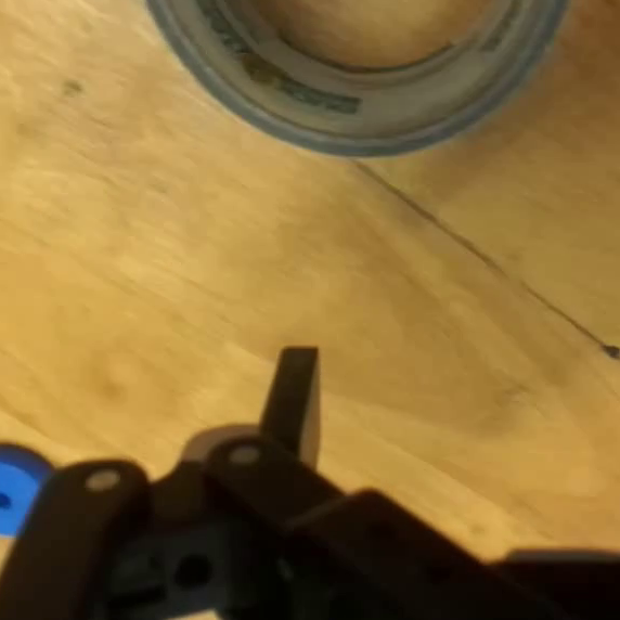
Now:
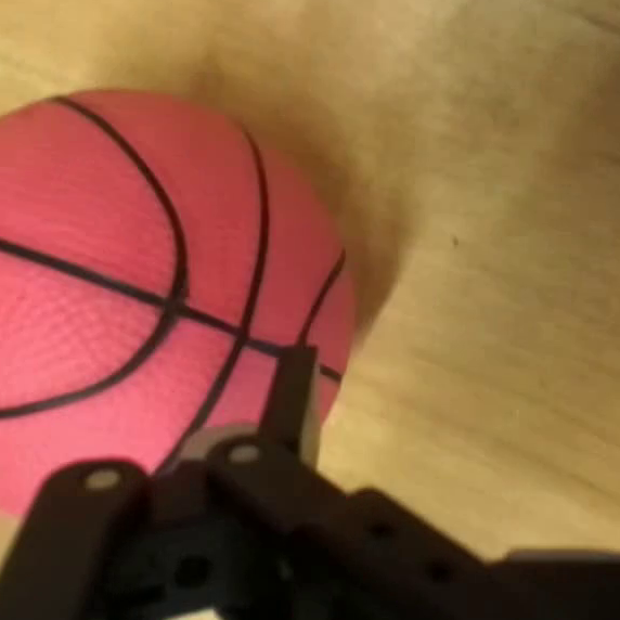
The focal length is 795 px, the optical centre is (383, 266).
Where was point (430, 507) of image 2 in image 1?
out of view
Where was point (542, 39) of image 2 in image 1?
out of view
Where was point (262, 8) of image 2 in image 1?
out of view
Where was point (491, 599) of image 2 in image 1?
on the gripper
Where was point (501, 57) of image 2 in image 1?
out of view
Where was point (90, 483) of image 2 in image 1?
on the gripper
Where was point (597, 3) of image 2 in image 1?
out of view
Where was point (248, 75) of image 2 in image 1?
out of view
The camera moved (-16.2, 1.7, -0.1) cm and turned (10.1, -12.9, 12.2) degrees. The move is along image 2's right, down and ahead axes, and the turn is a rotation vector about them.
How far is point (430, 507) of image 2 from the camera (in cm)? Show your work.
Same point in image 1: out of view, so can't triangulate
Estimated depth ≈ 29.9 cm
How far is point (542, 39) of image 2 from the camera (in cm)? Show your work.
Same point in image 1: out of view, so can't triangulate
Estimated depth ≈ 23.4 cm
